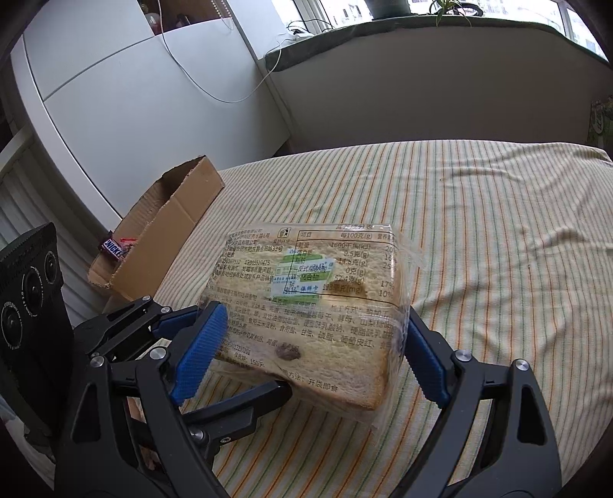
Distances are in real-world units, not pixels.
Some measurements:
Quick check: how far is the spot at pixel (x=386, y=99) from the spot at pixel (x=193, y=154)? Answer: 21.1 inches.
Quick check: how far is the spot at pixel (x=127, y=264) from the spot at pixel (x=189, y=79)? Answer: 19.0 inches.
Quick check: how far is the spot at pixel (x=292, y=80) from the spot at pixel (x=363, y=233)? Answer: 28.3 inches.
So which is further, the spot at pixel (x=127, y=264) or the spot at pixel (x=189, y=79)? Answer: The spot at pixel (x=189, y=79).
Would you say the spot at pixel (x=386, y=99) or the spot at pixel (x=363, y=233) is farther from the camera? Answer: The spot at pixel (x=386, y=99).
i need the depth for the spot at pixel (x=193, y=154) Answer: 19.0 inches.
